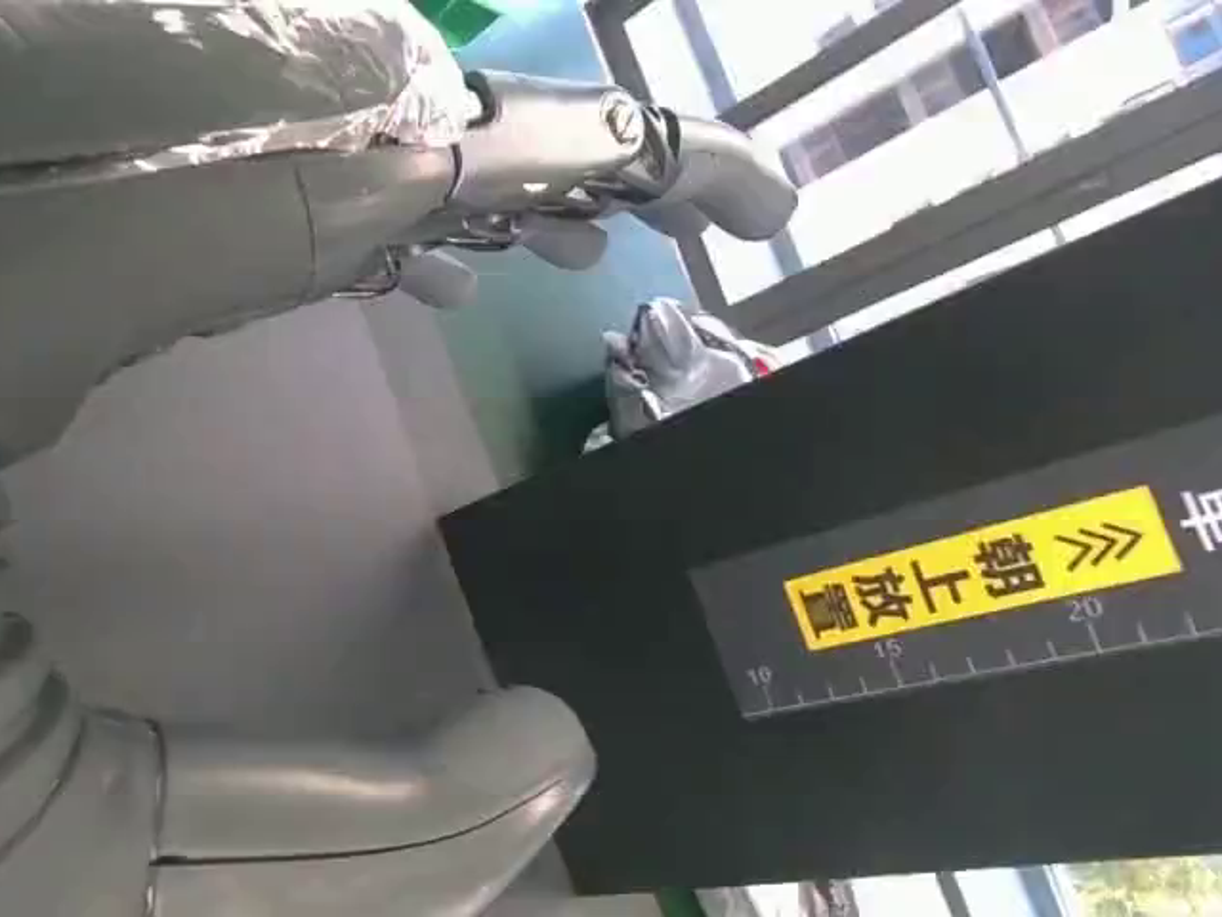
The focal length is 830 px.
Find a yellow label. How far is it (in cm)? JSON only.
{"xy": [1091, 545], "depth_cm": 20.2}
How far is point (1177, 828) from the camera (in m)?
0.201
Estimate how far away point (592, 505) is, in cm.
28.2
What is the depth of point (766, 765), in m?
0.260
